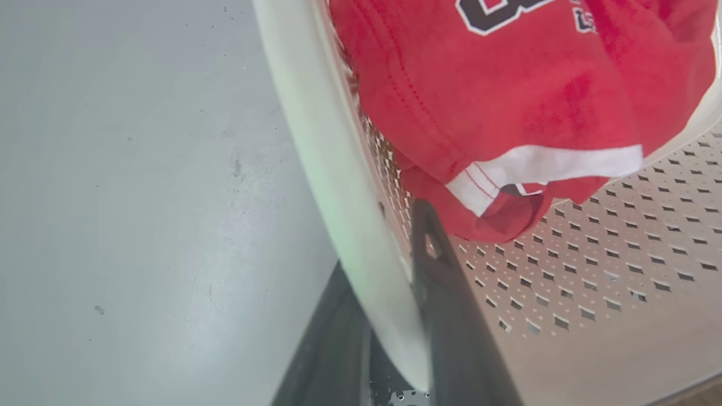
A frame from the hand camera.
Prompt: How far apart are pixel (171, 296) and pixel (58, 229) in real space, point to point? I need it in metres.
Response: 0.113 metres

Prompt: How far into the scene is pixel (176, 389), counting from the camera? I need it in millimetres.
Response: 371 millimetres

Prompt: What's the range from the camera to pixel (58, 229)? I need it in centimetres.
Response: 34.2 centimetres

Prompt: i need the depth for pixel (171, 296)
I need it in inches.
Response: 13.4 inches

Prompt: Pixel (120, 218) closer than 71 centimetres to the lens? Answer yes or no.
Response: yes

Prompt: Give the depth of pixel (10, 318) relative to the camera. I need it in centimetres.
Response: 36.7 centimetres

